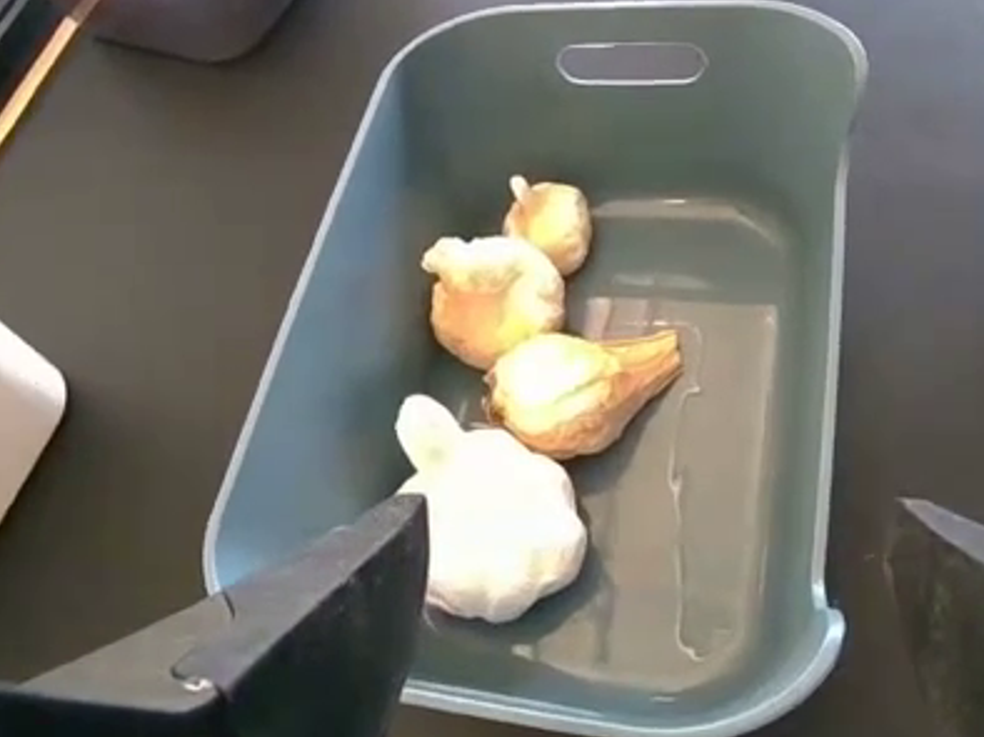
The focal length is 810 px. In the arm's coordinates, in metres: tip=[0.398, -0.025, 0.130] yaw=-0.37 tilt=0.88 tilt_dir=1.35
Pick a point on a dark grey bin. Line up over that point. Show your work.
Dark grey bin: at (683, 645)
Where the gripper would land: (703, 703)
Gap right in the picture: about -0.005 m
Gap up in the picture: about 0.018 m
Picture right, in the arm's axes = (cos(yaw), sin(yaw)) = (cos(-0.37), sin(-0.37)) = (0.932, -0.362)
Picture up, in the arm's axes = (-sin(yaw), cos(yaw)) = (0.362, 0.932)
Move = gap right * picture right + gap up * picture up = -0.005 * (0.932, -0.362) + 0.018 * (0.362, 0.932) = (0.002, 0.019) m
New position = tip + move = (0.398, -0.025) + (0.002, 0.019) = (0.400, -0.006) m
Distance to move = sqrt(0.002^2 + 0.019^2) = 0.019 m
Already lined up (within 0.02 m)? 0.019 < 0.02, so yes
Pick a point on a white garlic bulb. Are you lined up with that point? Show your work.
White garlic bulb: at (550, 216)
Where the gripper would land: (703, 703)
Gap right in the picture: about -0.041 m
Gap up in the picture: about 0.160 m
Picture right, in the arm's axes = (cos(yaw), sin(yaw)) = (cos(-0.37), sin(-0.37)) = (0.932, -0.362)
Picture up, in the arm's axes = (-sin(yaw), cos(yaw)) = (0.362, 0.932)
Move = gap right * picture right + gap up * picture up = -0.041 * (0.932, -0.362) + 0.160 * (0.362, 0.932) = (0.020, 0.164) m
New position = tip + move = (0.398, -0.025) + (0.020, 0.164) = (0.418, 0.139) m
Distance to move = sqrt(0.020^2 + 0.164^2) = 0.165 m
Lined up (within 0.02 m)? 0.165 >= 0.02, so no
